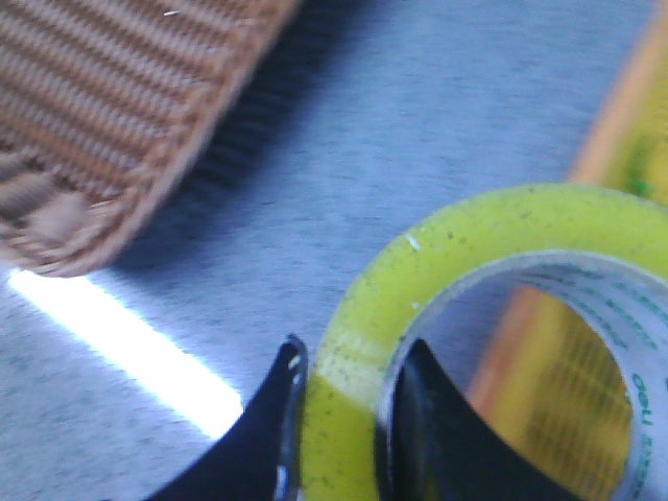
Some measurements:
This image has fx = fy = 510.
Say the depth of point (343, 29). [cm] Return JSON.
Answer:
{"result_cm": 31.1}
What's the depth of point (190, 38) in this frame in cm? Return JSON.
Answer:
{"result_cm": 29.4}
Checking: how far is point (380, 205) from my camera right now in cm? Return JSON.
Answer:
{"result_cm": 28.8}
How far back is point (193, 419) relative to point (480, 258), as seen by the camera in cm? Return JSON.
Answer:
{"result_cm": 16.5}
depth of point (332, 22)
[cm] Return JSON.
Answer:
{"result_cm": 31.2}
